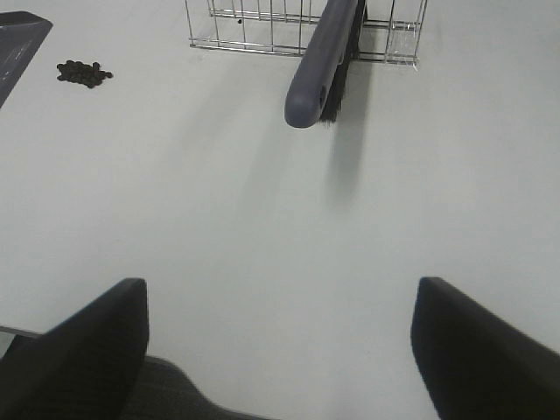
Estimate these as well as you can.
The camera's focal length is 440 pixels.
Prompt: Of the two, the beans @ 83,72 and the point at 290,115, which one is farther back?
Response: The beans @ 83,72 is further.

